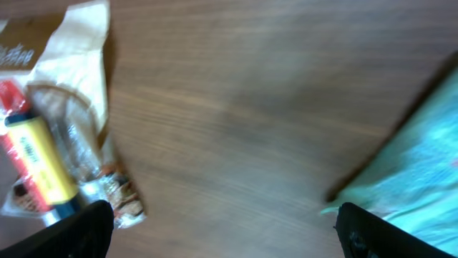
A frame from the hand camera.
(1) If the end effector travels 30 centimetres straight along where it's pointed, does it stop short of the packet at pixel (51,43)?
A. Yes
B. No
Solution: B
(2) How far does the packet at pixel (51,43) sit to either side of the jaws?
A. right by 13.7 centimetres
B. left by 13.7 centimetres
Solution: B
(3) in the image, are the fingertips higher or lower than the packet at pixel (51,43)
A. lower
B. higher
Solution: A
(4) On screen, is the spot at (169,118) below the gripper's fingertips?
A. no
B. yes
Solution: A
